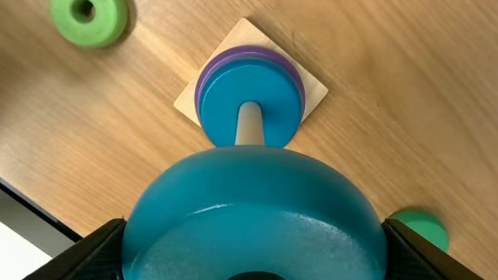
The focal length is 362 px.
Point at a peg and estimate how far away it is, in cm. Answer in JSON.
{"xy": [249, 125], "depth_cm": 18.3}
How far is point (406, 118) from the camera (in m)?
0.292
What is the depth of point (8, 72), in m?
0.281
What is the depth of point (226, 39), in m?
0.257
